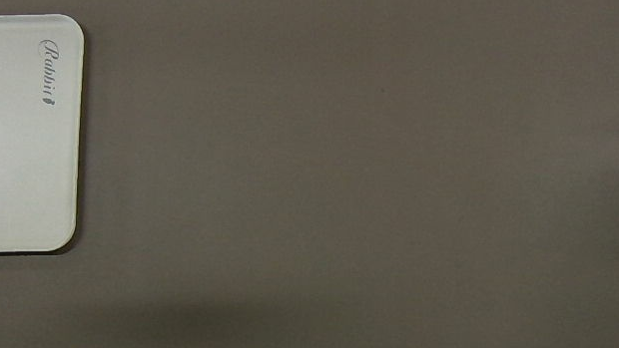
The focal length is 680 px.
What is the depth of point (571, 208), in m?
0.86
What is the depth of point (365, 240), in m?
0.86
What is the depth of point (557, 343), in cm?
84.4
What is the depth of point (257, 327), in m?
0.85
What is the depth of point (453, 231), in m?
0.86
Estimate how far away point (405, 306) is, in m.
0.85
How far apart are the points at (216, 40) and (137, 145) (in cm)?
17.0
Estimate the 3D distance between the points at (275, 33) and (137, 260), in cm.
33.9
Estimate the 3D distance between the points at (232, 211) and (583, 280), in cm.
44.8
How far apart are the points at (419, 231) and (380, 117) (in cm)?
15.7
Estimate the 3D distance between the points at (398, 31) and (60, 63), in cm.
43.7
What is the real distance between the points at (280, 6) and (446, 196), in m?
0.33
